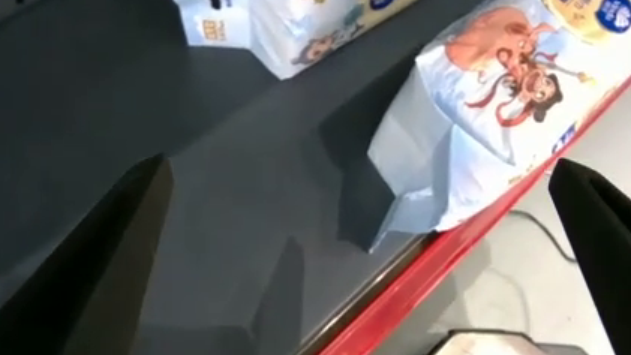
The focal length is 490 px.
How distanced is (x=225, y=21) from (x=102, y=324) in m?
0.252

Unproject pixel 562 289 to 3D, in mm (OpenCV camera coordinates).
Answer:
(592, 271, 1162)

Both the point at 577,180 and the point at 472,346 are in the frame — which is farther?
the point at 472,346

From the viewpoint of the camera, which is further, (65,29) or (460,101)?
(65,29)

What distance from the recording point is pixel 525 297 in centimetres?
114.3

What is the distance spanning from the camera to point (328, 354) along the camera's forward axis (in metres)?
0.272

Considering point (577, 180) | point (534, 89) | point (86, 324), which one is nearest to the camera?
point (86, 324)

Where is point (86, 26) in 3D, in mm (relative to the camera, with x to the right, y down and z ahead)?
(-151, -99, 330)

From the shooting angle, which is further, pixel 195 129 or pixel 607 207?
pixel 195 129

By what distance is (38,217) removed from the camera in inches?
11.06

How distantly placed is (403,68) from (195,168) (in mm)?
157

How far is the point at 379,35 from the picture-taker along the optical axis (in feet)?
1.142

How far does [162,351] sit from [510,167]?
197 mm

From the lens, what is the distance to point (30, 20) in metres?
0.328

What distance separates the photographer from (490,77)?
220 millimetres

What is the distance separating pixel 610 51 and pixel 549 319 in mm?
1066

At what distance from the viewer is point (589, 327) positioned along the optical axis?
113.9 centimetres

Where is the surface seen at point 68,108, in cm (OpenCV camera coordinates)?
(-15.3, -4.2, 30.8)

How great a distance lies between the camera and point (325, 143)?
0.316 m

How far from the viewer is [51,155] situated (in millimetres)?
295

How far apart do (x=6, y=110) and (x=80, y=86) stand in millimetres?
44

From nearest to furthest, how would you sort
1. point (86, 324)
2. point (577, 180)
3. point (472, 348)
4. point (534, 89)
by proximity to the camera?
point (86, 324) → point (577, 180) → point (534, 89) → point (472, 348)

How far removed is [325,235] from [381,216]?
0.123 feet
